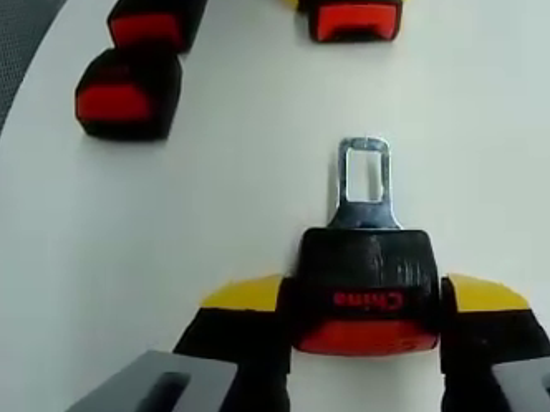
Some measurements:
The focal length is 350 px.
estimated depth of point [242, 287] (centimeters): 10.7
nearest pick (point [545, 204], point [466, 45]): point [545, 204]
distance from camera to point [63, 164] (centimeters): 17.1
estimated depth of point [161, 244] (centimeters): 15.1
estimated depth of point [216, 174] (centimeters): 16.1
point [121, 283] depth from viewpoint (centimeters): 14.6
